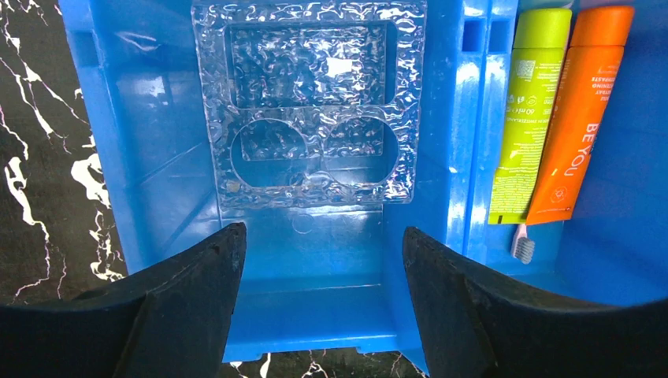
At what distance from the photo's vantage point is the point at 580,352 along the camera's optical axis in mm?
49

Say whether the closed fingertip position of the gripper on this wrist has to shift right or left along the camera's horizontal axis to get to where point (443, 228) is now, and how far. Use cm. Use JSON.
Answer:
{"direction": "right", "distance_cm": 5.4}

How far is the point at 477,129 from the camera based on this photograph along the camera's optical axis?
0.138 m

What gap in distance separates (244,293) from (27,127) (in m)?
0.195

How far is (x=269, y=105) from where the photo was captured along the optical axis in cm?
23.1

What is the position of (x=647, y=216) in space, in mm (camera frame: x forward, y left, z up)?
(214, -203, -16)

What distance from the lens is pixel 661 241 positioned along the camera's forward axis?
0.206m

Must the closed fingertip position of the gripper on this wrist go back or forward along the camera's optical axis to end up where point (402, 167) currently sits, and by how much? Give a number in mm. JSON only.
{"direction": "forward", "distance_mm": 21}

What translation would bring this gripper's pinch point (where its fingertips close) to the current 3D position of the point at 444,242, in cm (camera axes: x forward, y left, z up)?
(0.4, -5.5, -0.5)

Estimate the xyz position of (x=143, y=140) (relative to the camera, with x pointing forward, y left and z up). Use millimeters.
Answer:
(147, 80, 22)

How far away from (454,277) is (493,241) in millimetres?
218

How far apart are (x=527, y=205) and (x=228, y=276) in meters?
0.234

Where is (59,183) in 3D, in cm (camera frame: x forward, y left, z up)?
(24.6, 19.6, 0.6)

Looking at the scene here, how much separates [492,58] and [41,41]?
26.6cm

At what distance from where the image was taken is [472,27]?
12.7 cm

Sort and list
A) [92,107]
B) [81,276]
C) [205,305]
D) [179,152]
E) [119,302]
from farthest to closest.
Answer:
[81,276] → [179,152] → [92,107] → [205,305] → [119,302]

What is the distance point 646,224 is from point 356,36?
22.0 centimetres

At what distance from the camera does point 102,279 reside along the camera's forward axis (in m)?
0.273

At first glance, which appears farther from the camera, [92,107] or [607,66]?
[607,66]

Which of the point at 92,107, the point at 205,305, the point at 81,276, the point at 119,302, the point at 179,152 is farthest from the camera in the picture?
the point at 81,276

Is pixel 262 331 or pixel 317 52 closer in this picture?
pixel 317 52

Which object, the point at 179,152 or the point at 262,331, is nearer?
the point at 179,152

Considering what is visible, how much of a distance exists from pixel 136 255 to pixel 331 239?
151 millimetres

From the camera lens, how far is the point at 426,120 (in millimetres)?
158

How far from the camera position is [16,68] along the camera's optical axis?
0.220 metres

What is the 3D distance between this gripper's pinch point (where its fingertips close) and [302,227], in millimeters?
118

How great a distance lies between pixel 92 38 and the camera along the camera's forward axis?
0.393ft
